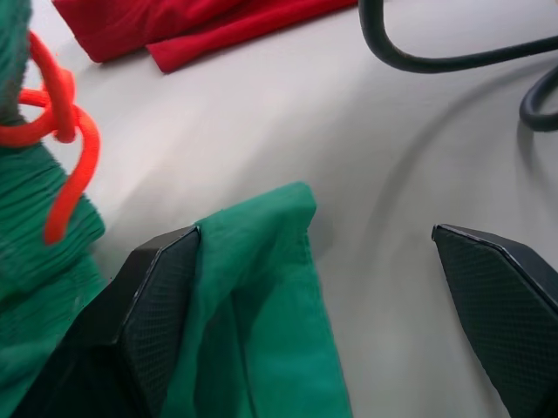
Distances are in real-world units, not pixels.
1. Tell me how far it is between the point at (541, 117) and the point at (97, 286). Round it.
My estimate is 16 cm.
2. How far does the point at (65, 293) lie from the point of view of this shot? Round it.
Close to 11 cm.
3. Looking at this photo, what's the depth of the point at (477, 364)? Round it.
Around 9 cm.
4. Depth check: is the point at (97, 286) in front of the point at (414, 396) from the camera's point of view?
no
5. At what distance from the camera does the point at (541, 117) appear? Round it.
About 12 cm.
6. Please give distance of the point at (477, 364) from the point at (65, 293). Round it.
I get 12 cm.
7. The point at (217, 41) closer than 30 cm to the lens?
yes
